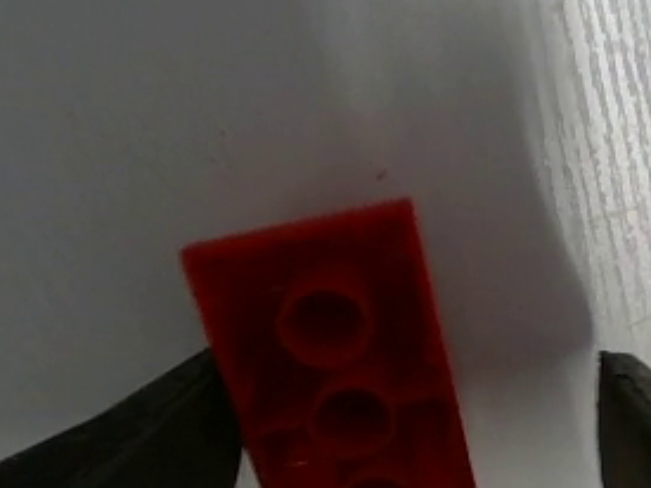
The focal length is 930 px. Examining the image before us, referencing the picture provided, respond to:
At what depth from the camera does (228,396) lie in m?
0.14

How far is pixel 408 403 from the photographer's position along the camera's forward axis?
0.13 m

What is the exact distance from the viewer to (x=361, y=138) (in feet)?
0.47

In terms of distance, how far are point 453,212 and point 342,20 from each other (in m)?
0.03

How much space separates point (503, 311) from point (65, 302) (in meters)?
0.07

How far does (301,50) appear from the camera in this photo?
0.14m

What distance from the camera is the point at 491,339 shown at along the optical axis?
0.15m

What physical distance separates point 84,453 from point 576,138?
0.09 meters

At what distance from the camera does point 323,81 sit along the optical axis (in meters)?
0.14

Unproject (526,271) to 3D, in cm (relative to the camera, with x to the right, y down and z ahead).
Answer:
(3.3, 0.4, 15.0)

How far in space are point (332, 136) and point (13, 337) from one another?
6.2 cm

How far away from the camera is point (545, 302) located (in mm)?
152

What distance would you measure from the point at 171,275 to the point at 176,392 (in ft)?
0.10

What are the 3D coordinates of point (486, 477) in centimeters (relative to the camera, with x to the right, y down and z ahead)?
(2.9, 4.2, 16.5)

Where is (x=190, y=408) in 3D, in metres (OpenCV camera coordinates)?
(-0.017, 0.021, 0.120)

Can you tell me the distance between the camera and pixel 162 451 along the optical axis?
109 mm

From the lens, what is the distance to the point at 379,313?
128 millimetres

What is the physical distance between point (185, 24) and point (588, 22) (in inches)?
2.29
